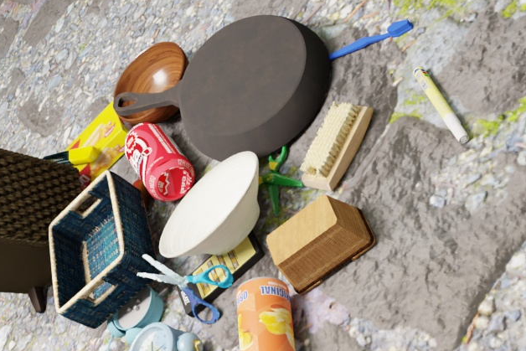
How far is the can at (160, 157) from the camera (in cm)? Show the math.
Edge pixels: (129, 131), (185, 195)
Actual span across the line of sight ≈ 13.0 cm
Span in pixels = √((185 − 129)² + (195 − 131)²) = 85 px
Focal length ≈ 770 px
Depth = focal length × actual span / span in pixels = 770 × 13.0 / 85 = 117.8 cm
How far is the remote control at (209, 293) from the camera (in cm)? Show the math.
Edge pixels: (181, 303), (258, 240)
Actual span across the line of sight ≈ 13.1 cm
Span in pixels = √((258 − 181)² + (303 − 240)²) = 99 px
Depth = focal length × actual span / span in pixels = 770 × 13.1 / 99 = 101.9 cm
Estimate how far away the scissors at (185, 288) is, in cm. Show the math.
Edge pixels: (142, 256), (233, 282)
Actual span across the line of sight ≈ 12.2 cm
Span in pixels = √((233 − 142)² + (282 − 256)²) = 95 px
Depth = focal length × actual span / span in pixels = 770 × 12.2 / 95 = 98.9 cm
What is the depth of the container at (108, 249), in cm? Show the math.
Edge pixels: (102, 173), (101, 324)
Actual span across the line of sight ≈ 21.6 cm
Span in pixels = √((102 − 101)² + (324 − 173)²) = 151 px
Depth = focal length × actual span / span in pixels = 770 × 21.6 / 151 = 110.1 cm
